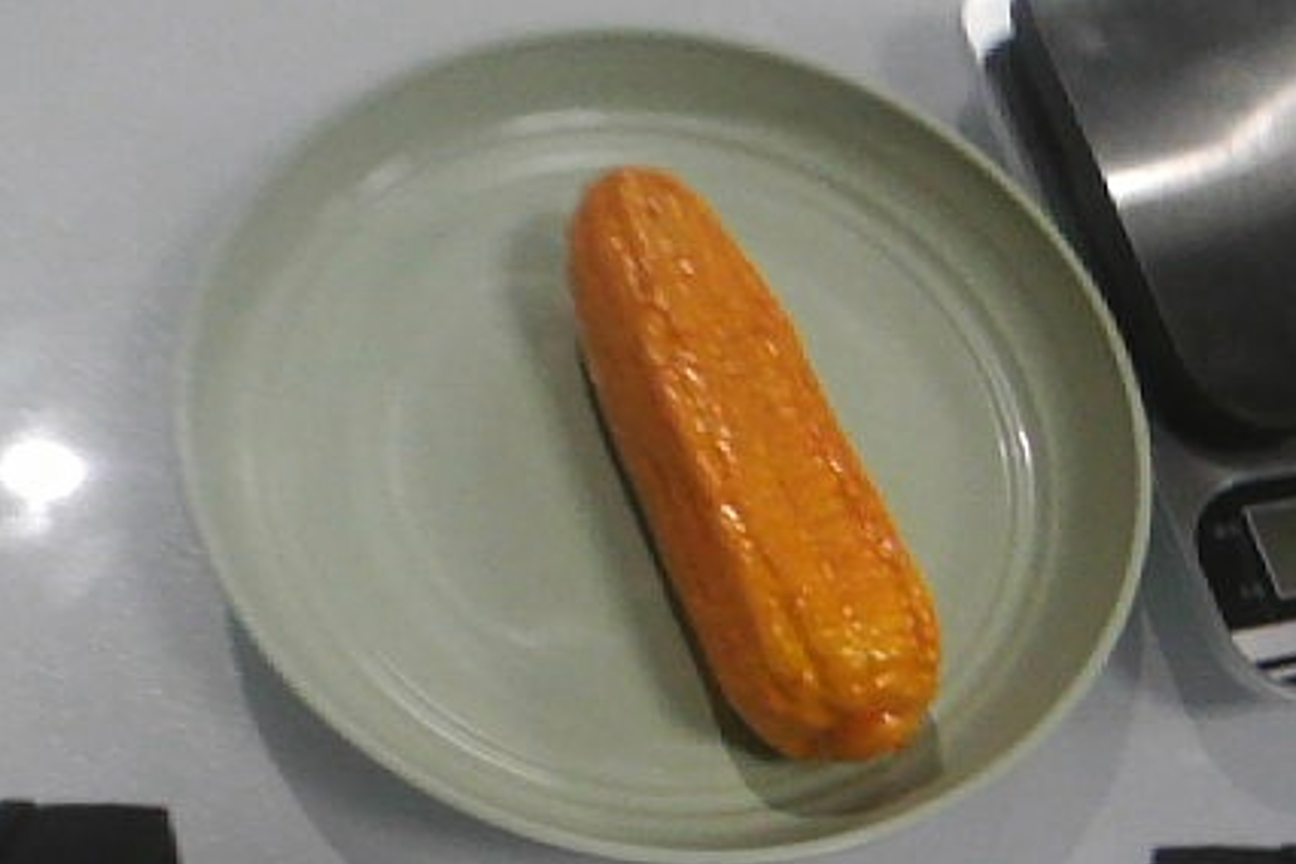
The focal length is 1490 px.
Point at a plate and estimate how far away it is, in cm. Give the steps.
Position in the image: (418, 527)
Endpoints: (189, 369), (1144, 528)
Size in pixels = √((1144 - 189)² + (528 - 369)²) = 968 px
True size ≈ 19.0 cm
Depth = focal length · true size / size in pixels = 1490 · 19.0 / 968 = 29.2 cm
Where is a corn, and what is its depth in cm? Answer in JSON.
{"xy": [798, 582], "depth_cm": 26.4}
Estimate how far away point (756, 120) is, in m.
0.349
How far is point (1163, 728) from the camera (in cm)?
32.0
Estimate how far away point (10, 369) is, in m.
0.303
